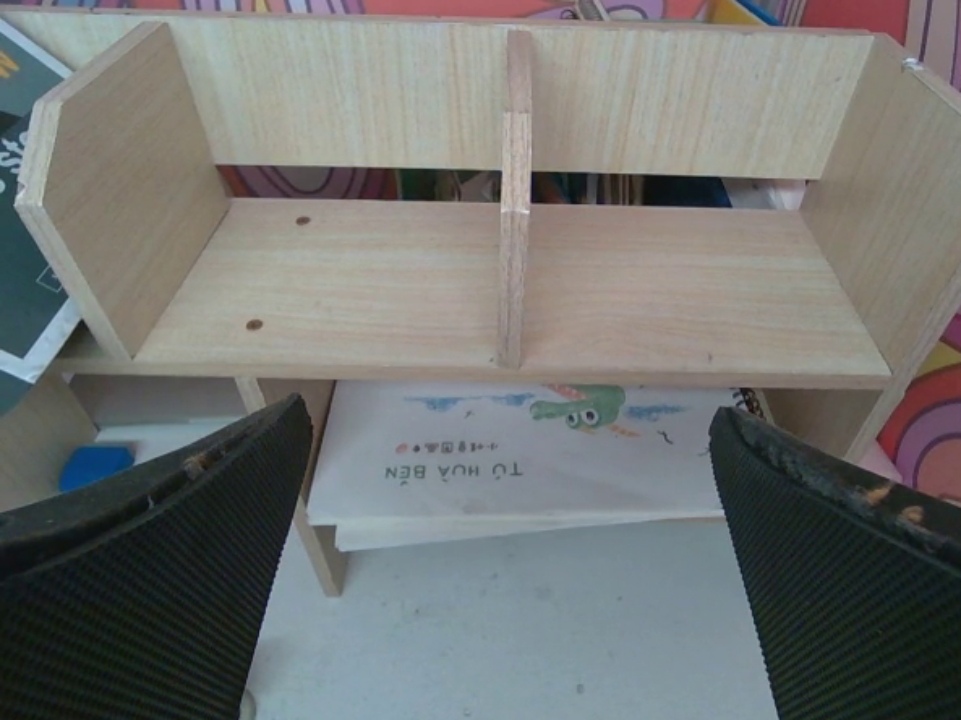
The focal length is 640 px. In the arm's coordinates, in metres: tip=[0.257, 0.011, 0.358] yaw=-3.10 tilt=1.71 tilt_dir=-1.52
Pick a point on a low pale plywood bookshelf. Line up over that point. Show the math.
Low pale plywood bookshelf: at (815, 305)
Going straight down, the gripper lands at: (507, 621)
Gap right in the picture ≈ 0.162 m
Gap up in the picture ≈ 0.171 m
Picture right, in the arm's axes = (cos(yaw), sin(yaw)) = (cos(-3.10), sin(-3.10)) = (-0.999, -0.042)
Picture up, in the arm's axes = (-sin(yaw), cos(yaw)) = (0.042, -0.999)
Move = gap right · picture right + gap up · picture up = 0.162 · (-0.999, -0.042) + 0.171 · (0.042, -0.999) = (-0.155, -0.178) m
New position = tip + move = (0.257, 0.011) + (-0.155, -0.178) = (0.102, -0.167) m
Length of the move = √((-0.155)² + (-0.178)²) = 0.236 m
Lined up already (within 0.02 m)? 0.236 ≥ 0.02, so no
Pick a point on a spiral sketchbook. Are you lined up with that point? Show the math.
Spiral sketchbook: at (427, 462)
Going straight down, the gripper lands at: (507, 621)
Gap right in the picture ≈ -0.052 m
Gap up in the picture ≈ 0.147 m
Picture right, in the arm's axes = (cos(yaw), sin(yaw)) = (cos(-3.10), sin(-3.10)) = (-0.999, -0.042)
Picture up, in the arm's axes = (-sin(yaw), cos(yaw)) = (0.042, -0.999)
Move = gap right · picture right + gap up · picture up = -0.052 · (-0.999, -0.042) + 0.147 · (0.042, -0.999) = (0.058, -0.145) m
New position = tip + move = (0.257, 0.011) + (0.058, -0.145) = (0.315, -0.134) m
Length of the move = √(0.058² + (-0.145)²) = 0.156 m
Lined up (within 0.02 m)? 0.156 ≥ 0.02, so no
